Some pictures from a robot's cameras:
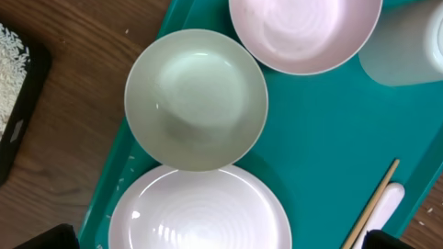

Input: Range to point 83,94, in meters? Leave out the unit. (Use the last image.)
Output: 0.296
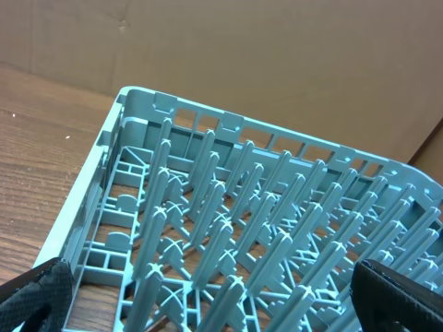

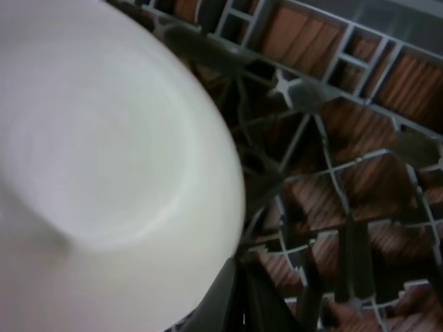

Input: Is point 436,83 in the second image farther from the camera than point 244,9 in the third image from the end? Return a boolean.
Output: true
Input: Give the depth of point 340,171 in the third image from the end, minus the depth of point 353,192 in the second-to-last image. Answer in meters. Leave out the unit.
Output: -0.164
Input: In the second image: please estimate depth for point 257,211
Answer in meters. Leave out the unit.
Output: 0.304
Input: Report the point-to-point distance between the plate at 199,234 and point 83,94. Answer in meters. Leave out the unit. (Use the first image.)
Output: 0.188
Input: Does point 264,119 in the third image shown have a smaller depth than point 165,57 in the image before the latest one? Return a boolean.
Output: true
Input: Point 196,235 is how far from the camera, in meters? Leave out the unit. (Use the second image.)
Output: 0.306
